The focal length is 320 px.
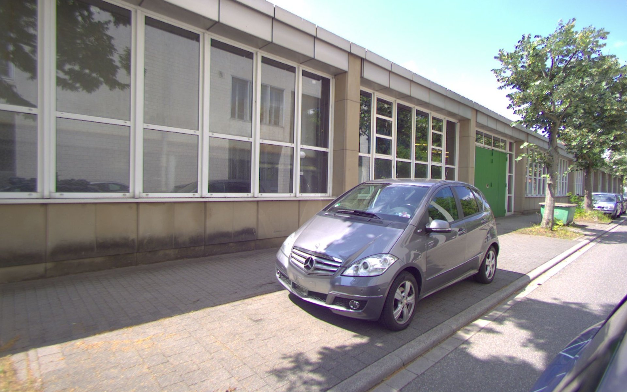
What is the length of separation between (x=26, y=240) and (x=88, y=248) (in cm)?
73

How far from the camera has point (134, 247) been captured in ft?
17.6

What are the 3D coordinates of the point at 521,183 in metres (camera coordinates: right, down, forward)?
(12.26, -0.49, 18.76)

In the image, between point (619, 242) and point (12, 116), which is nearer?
point (12, 116)

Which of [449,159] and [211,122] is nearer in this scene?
[211,122]

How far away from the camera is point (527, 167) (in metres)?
18.8

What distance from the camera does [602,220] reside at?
625 inches

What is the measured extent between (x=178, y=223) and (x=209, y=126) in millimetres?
1883

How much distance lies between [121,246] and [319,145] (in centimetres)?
592

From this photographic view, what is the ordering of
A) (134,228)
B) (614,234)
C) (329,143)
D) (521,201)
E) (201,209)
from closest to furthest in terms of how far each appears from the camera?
(134,228) < (201,209) < (329,143) < (614,234) < (521,201)

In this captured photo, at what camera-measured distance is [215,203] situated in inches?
248

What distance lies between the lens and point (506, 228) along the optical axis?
1166 cm

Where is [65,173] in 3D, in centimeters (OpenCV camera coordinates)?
(-365, -27, 486)

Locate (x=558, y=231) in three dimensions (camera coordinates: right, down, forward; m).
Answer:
(8.31, 1.24, 10.82)

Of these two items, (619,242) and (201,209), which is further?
(619,242)

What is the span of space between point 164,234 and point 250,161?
7.38ft

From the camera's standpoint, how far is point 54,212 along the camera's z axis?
4661 mm

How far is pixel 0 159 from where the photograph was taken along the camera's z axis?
6.93 m

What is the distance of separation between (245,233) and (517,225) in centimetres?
1108

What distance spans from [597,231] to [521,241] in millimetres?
5497

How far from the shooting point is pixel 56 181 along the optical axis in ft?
15.6

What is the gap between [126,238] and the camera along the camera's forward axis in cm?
527

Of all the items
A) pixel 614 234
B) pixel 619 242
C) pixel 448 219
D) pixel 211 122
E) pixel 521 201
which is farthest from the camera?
pixel 521 201
